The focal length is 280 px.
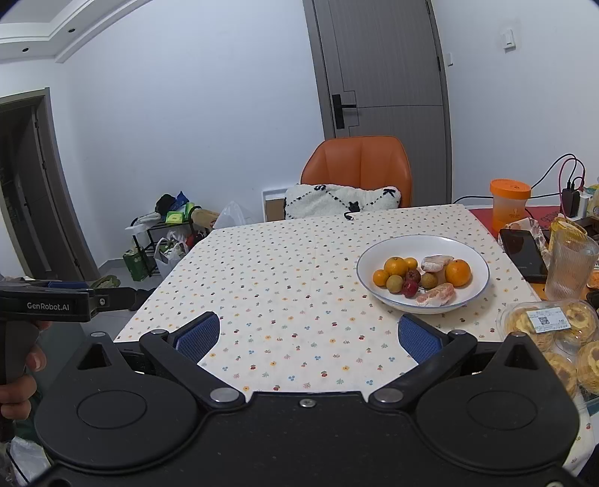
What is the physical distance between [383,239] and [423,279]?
0.647ft

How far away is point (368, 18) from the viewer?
1.357m

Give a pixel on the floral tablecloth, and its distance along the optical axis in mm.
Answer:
(292,270), 521 mm

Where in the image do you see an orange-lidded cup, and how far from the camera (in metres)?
(509, 204), 0.477 metres

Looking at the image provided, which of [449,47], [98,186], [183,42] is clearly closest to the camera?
[449,47]

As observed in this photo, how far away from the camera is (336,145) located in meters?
1.162

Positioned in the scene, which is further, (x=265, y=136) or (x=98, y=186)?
(x=98, y=186)

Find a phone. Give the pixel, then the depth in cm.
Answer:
[522,249], 41.3 cm

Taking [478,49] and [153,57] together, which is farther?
[153,57]

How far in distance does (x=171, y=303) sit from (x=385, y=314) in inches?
14.80

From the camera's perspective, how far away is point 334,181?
1.172 m

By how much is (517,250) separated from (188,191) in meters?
2.143

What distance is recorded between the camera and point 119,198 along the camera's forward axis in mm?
2107

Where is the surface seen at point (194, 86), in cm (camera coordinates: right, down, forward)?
(-82.1, -116.9, 166.3)

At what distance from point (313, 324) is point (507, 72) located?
1314 millimetres

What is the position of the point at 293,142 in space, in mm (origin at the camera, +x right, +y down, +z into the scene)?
(-99, -716, 1819)

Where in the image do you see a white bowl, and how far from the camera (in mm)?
[476, 259], 391 mm

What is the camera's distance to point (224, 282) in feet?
1.686

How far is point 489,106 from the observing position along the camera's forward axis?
3.504 ft

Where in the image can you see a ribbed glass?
(569, 264)

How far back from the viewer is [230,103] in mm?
1719

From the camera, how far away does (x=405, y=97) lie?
1593 mm
